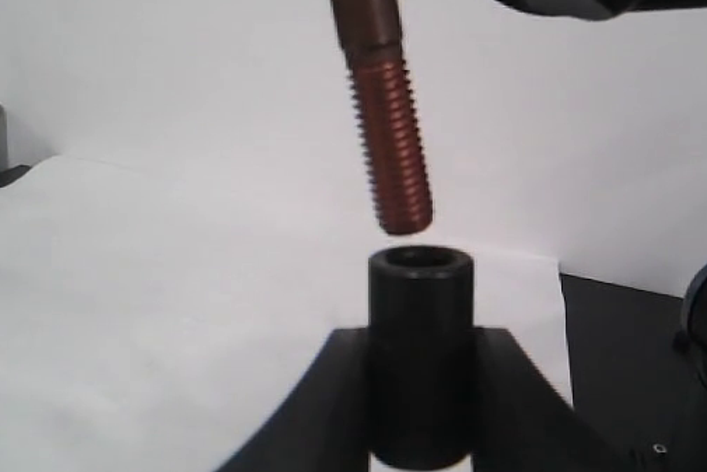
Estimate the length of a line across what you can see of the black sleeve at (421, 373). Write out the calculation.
Physical size: about 3.6 cm
Opposite edges: (421, 245), (421, 469)
Apparent size = 469 - 245 = 224 px
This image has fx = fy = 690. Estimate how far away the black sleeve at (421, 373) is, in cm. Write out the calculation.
Distance from the camera = focal length * physical size / apparent size = 690 * 3.6 / 224 = 11.1 cm
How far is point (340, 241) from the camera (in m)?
0.716
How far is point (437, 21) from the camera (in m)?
0.667
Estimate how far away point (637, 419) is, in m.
0.509
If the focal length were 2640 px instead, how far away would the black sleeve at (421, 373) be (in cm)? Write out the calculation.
Distance from the camera = focal length * physical size / apparent size = 2640 * 3.6 / 224 = 42.4 cm
